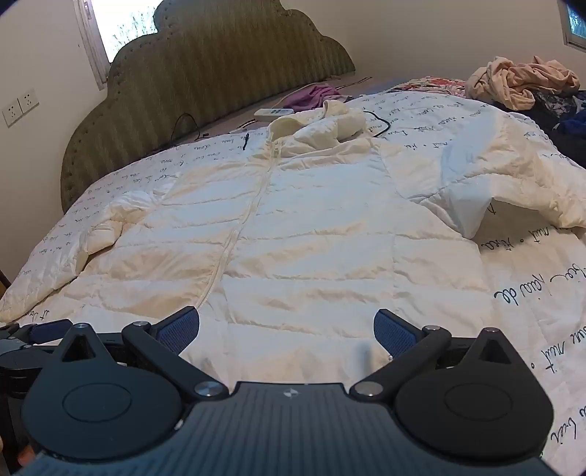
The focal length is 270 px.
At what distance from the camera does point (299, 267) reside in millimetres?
249

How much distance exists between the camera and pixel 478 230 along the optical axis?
242 mm

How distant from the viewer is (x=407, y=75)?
5.236ft

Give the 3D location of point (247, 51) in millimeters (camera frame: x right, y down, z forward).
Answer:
(-231, -1046, 1189)

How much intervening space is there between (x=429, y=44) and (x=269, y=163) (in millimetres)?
1817

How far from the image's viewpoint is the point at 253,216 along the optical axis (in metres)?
0.340

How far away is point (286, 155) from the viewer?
45.4cm

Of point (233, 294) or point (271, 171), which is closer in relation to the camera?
point (233, 294)

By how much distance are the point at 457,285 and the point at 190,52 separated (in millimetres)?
1379

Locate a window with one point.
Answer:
[124, 26]

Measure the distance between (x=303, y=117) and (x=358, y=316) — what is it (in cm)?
50.3

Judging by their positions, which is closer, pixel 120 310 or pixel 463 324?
pixel 463 324

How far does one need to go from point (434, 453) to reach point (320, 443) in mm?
22

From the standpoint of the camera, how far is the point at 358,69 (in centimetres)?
184.2

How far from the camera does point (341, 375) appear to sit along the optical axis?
16.2 centimetres

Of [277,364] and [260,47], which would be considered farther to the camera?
[260,47]

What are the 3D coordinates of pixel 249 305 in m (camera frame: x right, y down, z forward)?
(-0.034, 0.052, 0.227)

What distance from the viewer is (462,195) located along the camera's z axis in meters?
0.225

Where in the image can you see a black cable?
[388, 125]
